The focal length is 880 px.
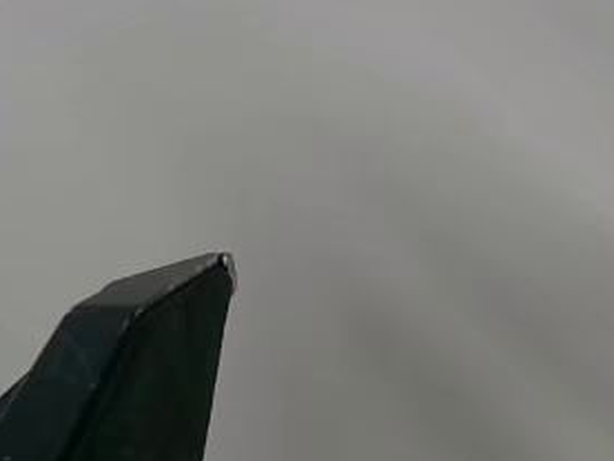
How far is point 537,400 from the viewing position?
0.174 m

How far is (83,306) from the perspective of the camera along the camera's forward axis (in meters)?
0.080

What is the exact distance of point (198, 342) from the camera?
0.305 ft

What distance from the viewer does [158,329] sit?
0.081 m

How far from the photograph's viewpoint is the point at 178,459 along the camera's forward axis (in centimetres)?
8.5

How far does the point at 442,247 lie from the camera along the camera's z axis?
0.200m

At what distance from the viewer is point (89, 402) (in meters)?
0.069

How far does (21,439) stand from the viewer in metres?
0.067

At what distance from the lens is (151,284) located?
0.292 ft
